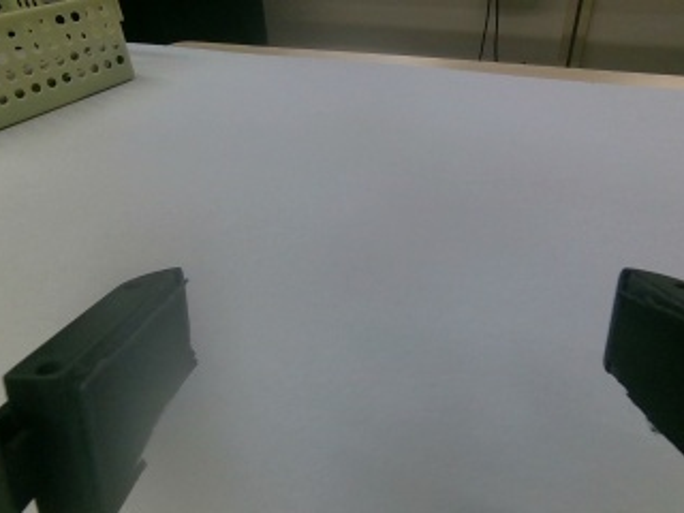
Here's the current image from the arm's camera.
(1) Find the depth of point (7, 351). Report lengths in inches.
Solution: 7.5
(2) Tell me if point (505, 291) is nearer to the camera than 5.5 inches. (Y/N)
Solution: N
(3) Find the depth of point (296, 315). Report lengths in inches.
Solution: 7.5
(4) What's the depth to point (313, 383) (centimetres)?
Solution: 16.4
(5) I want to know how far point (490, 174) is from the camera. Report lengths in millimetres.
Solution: 266
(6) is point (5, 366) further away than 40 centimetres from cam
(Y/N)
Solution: N
